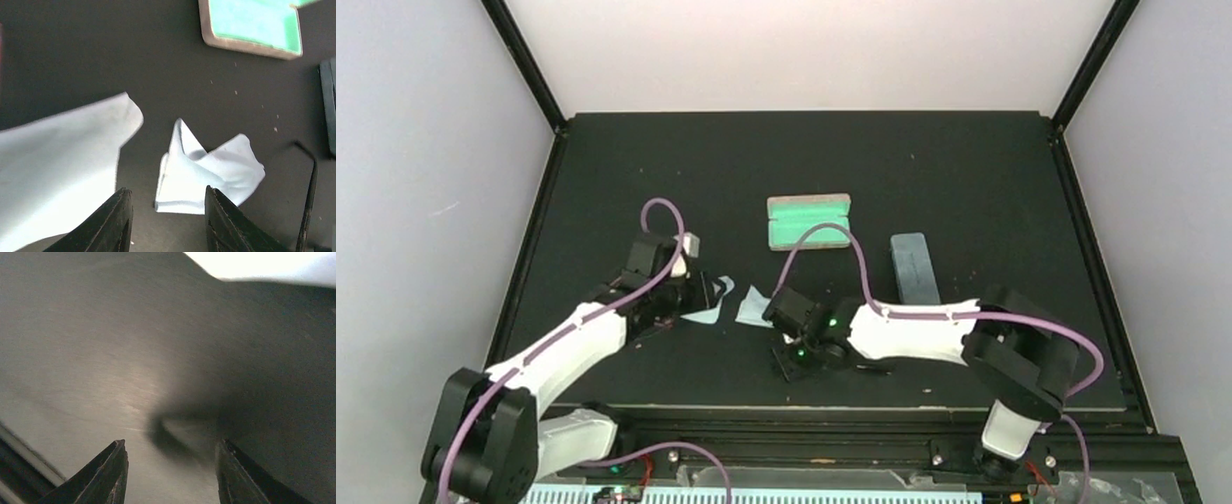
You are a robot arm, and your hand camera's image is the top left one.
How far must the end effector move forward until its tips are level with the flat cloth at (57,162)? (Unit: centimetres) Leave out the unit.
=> 3.6
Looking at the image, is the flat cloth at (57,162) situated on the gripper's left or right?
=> left
